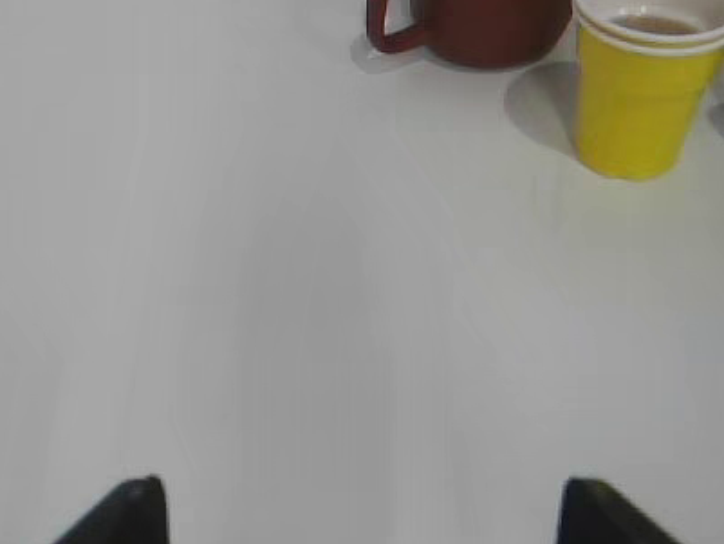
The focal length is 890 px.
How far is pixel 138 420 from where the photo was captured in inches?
13.46

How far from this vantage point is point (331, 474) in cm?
32.1

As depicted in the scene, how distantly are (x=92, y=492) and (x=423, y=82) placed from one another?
280mm

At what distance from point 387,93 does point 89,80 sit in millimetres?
169

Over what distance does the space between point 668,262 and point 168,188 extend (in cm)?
23.5

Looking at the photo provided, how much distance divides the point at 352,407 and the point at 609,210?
0.157 m

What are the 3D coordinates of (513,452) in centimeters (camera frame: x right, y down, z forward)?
(5.5, 6.6, 32.5)

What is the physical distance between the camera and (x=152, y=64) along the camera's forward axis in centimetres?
51.2

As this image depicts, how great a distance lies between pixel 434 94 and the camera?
0.479m

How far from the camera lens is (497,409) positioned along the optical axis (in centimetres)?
33.8

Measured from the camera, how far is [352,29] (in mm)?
527

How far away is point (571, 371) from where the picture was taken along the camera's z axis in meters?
0.349

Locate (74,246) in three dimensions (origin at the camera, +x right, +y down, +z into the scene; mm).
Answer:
(-134, -12, 411)

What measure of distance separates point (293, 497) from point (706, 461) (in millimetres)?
148

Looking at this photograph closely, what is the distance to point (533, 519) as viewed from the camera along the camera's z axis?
0.306 metres

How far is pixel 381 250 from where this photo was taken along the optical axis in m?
0.400

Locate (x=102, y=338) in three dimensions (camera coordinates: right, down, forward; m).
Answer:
(-0.110, 0.028, 0.372)

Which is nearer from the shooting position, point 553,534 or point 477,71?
point 553,534

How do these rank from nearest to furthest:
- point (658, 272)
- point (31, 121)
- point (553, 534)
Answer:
point (553, 534), point (658, 272), point (31, 121)

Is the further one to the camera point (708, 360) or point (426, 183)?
point (426, 183)

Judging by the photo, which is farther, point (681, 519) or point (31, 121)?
point (31, 121)

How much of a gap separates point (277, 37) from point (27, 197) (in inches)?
6.95

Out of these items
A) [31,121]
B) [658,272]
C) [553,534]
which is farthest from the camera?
[31,121]
